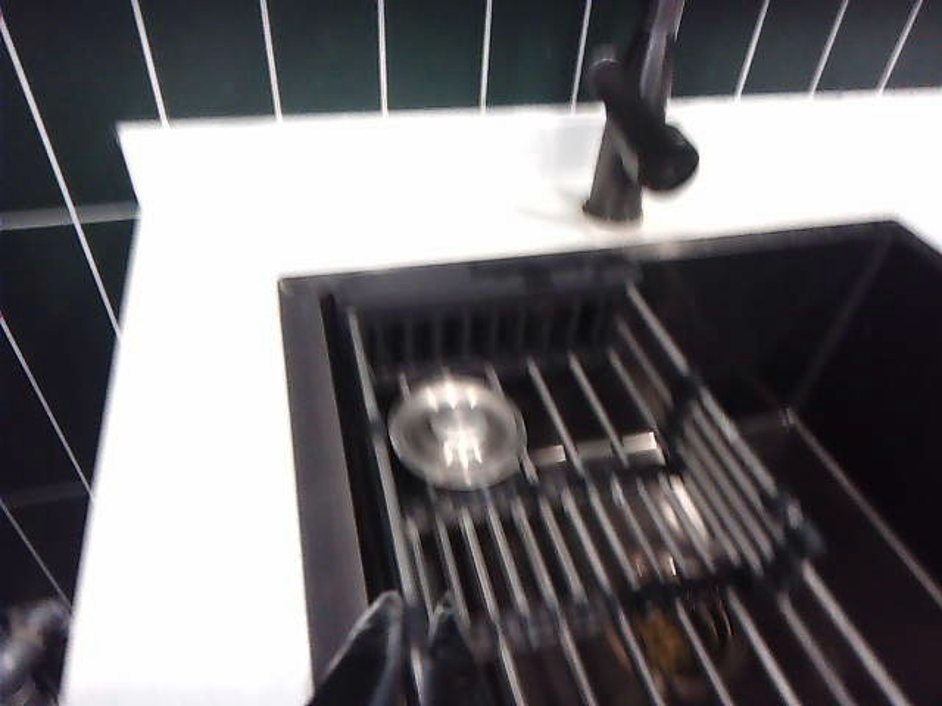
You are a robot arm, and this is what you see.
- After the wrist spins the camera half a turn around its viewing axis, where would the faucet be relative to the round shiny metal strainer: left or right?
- Left.
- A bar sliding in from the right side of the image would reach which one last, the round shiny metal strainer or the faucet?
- The round shiny metal strainer.
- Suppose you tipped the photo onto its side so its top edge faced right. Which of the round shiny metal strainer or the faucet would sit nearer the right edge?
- The faucet.
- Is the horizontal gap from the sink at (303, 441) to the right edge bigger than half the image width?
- Yes.
